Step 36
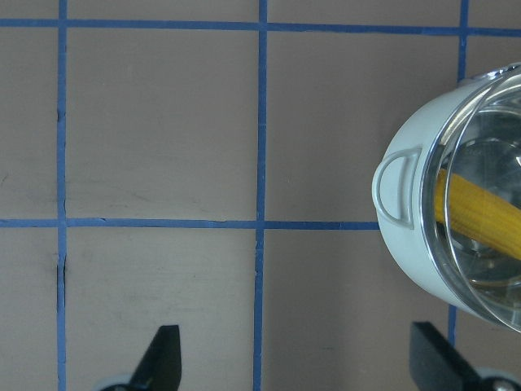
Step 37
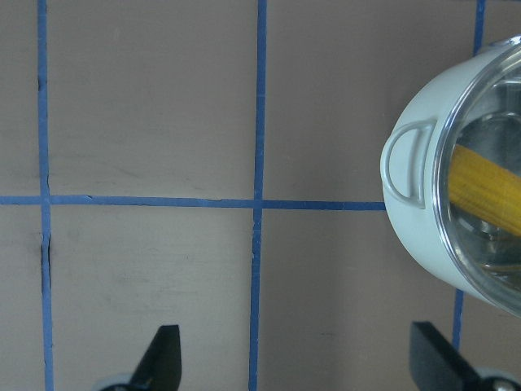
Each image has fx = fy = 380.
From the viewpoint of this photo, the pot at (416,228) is 0.335 m away.
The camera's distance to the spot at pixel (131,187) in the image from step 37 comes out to 0.423 m.
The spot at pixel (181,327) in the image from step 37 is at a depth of 0.437 m.
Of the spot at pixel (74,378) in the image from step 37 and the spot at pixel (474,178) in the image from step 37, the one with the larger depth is the spot at pixel (74,378) in the image from step 37.
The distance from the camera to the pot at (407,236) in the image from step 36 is 0.354 m.
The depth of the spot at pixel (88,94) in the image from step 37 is 0.414 m.
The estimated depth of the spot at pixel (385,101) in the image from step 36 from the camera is 0.454 m.
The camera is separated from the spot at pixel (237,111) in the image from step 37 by 0.418 m.
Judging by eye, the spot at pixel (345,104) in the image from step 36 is 0.453 m from the camera.
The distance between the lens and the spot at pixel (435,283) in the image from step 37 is 0.437 m.
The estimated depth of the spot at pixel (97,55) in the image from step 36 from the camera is 0.448 m.
